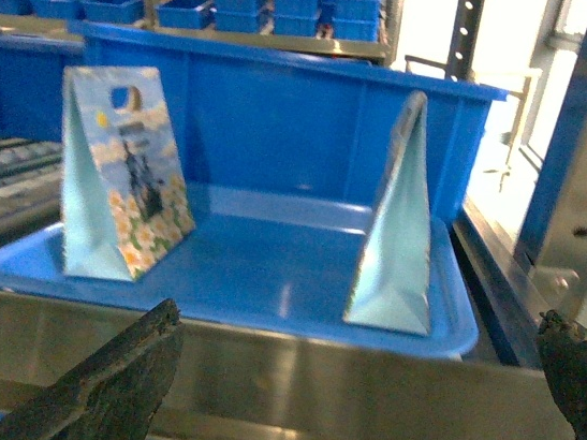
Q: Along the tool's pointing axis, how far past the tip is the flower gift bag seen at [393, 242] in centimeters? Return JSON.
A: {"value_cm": 16.2}
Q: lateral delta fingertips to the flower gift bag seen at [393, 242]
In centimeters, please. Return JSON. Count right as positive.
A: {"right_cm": 3.7}
